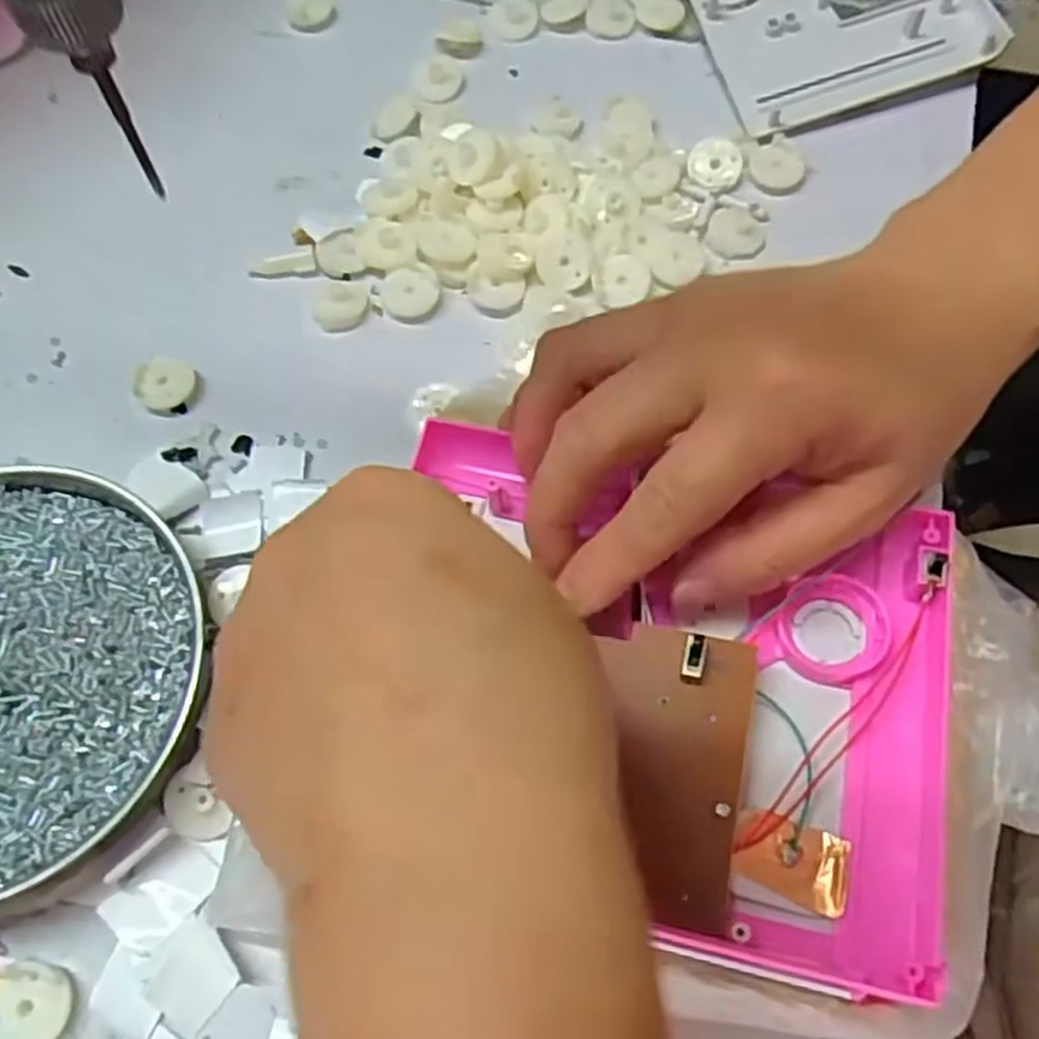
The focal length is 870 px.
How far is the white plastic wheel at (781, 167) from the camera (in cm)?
37.0
